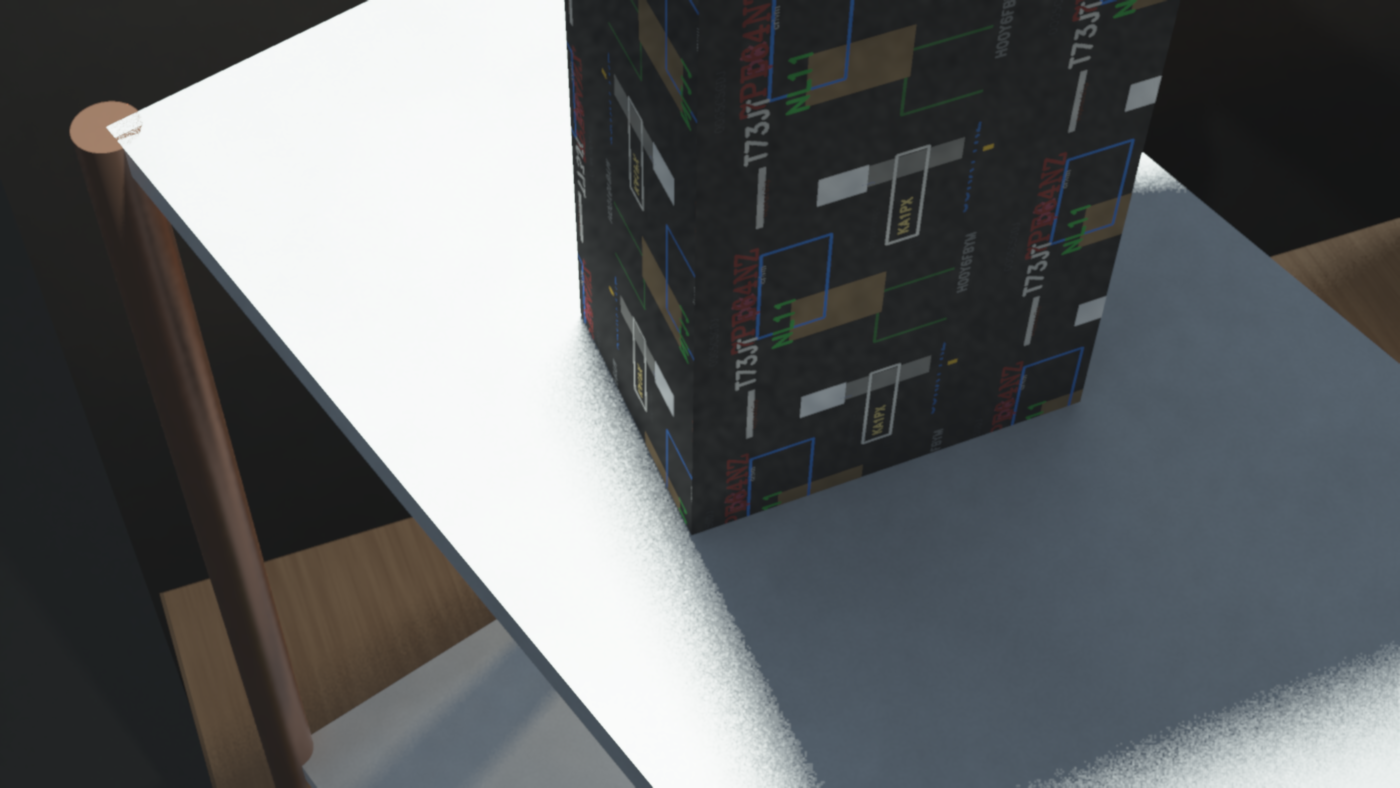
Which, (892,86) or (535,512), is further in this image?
(535,512)

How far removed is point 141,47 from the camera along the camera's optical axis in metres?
0.950

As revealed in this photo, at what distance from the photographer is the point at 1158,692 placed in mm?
403

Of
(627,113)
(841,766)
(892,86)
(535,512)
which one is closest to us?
(892,86)

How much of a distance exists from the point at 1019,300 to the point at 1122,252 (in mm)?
73

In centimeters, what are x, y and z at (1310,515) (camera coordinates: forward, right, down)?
(42.8, 12.1, 2.4)

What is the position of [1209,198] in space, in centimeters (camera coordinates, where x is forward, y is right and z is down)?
(134.9, 31.9, -12.2)

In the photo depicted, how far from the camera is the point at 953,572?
419 mm

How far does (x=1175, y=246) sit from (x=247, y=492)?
83.4 centimetres

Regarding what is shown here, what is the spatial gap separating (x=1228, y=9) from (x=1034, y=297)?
86.1 cm

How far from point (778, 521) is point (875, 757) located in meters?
0.054

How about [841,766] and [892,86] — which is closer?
[892,86]

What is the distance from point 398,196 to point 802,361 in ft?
0.415

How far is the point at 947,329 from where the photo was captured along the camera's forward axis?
1.324ft

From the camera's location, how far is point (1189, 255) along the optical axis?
469 millimetres

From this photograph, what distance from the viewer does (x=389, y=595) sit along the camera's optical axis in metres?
1.119

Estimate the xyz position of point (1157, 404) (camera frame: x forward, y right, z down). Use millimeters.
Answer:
(445, 94, 2)

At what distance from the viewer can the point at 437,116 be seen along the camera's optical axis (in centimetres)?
49.3

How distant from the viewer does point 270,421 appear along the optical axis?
1.178 m

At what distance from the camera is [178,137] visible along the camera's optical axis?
0.488 meters

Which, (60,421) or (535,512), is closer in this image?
(535,512)

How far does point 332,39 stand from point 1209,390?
21.8 centimetres

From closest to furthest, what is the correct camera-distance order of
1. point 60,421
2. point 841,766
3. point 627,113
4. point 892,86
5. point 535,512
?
point 892,86 → point 627,113 → point 841,766 → point 535,512 → point 60,421
